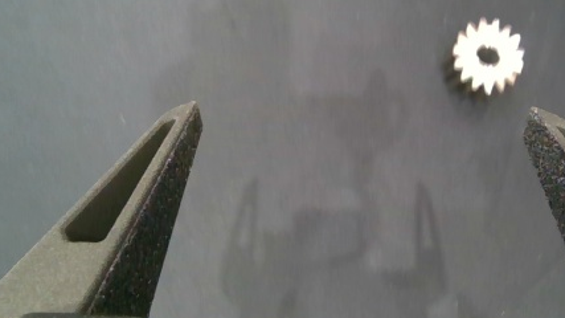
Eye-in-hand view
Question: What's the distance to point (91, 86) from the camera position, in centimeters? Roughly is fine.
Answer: ~28cm

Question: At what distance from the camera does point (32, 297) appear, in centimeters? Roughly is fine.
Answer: ~7cm

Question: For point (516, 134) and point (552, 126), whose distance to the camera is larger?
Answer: point (516, 134)

